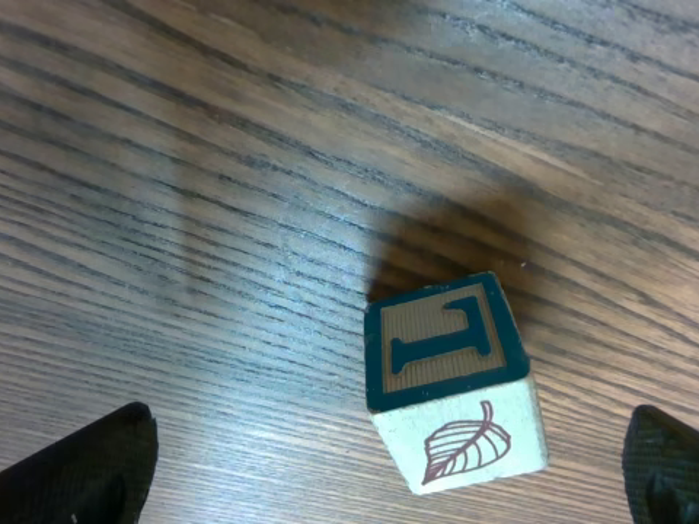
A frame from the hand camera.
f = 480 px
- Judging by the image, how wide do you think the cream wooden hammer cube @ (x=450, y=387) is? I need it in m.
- I'd estimate 0.029 meters.
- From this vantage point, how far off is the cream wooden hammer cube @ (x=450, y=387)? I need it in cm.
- Depth: 8.3 centimeters.
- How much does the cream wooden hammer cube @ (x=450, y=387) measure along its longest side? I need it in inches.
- I'd say 1.6 inches.
